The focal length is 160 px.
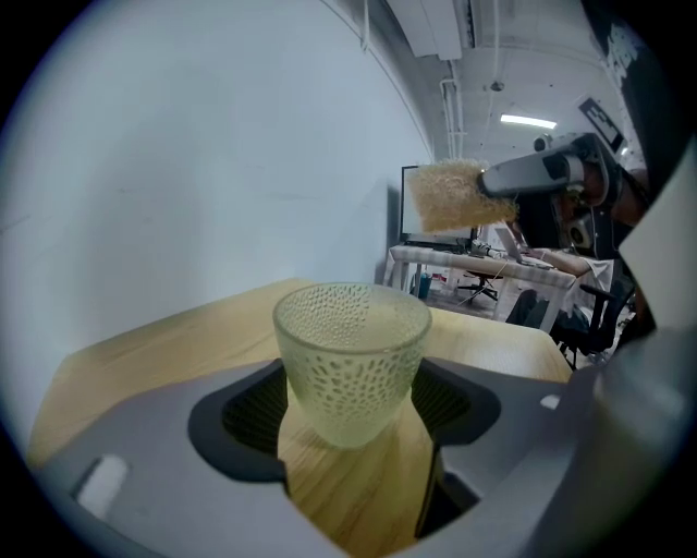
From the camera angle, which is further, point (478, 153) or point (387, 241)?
point (478, 153)

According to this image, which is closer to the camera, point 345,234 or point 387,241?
point 345,234

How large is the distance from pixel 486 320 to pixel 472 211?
0.214m

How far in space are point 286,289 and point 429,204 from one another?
35.9 cm

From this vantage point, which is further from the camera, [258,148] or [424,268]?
[424,268]

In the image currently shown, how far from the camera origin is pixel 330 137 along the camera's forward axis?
500mm

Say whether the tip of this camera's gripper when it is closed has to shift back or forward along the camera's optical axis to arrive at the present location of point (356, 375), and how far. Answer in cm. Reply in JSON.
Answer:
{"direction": "back", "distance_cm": 4.1}

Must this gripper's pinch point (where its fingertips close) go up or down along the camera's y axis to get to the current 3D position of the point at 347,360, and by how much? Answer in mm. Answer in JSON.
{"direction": "up", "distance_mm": 18}

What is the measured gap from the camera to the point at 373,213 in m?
0.857

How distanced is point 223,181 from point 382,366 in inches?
17.01

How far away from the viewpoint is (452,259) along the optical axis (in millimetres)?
720

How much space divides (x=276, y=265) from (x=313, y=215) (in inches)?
8.17

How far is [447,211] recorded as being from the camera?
0.394 ft

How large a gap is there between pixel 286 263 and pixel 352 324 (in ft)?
1.286

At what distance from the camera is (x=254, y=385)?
6.7 cm

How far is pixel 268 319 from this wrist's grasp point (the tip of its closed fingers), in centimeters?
20.8

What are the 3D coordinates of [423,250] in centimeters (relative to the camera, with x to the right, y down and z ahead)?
(41.1, -15.6, 84.9)

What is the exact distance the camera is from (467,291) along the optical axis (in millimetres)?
2164

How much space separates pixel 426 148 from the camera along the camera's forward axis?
202.7cm

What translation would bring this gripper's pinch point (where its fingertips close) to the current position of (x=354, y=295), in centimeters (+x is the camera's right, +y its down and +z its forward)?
(-0.3, -4.0, 1.4)

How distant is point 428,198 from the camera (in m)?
0.123

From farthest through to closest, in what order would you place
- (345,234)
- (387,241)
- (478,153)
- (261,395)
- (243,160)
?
(478,153) → (387,241) → (345,234) → (243,160) → (261,395)

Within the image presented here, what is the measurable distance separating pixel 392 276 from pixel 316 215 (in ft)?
1.961

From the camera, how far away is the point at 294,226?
46.1 cm

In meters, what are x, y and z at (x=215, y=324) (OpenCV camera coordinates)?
(-0.228, 0.078, 0.232)

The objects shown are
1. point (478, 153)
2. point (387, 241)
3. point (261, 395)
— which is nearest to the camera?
point (261, 395)

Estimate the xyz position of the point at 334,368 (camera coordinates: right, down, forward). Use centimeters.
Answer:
(-0.6, 4.1, 6.9)
